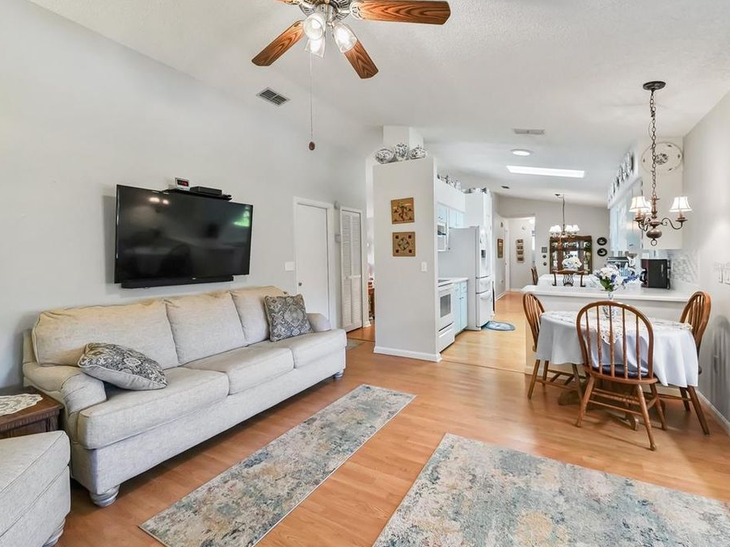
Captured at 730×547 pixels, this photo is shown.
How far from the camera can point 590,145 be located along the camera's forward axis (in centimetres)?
400

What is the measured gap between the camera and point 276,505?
1.90 m

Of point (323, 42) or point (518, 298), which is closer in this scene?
point (323, 42)

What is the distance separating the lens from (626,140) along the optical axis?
3.67 meters

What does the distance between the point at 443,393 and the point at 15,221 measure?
348 centimetres

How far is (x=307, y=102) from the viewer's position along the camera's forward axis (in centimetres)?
406

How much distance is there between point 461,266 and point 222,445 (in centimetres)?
443

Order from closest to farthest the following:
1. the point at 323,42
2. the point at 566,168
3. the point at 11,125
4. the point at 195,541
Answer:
the point at 195,541 < the point at 323,42 < the point at 11,125 < the point at 566,168

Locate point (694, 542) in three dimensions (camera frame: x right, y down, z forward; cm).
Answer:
(144, 118, 156)

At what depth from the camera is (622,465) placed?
6.98 ft

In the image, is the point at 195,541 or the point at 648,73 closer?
the point at 195,541

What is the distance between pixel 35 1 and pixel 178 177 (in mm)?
1414

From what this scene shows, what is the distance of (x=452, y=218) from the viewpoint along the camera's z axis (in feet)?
18.9

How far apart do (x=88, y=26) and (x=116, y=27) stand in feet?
0.65

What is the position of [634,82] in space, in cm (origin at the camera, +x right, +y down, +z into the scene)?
(187, -133, 241)

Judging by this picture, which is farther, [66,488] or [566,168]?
[566,168]

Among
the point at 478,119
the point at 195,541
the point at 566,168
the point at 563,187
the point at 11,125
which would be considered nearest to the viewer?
the point at 195,541

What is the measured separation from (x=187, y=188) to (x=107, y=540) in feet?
8.54

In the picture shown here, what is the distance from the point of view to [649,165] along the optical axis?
3405mm

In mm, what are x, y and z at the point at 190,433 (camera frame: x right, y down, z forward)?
(-1103, 1012, 2293)

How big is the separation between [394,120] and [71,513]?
4336 millimetres

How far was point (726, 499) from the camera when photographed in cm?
181

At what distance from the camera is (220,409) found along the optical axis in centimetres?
247
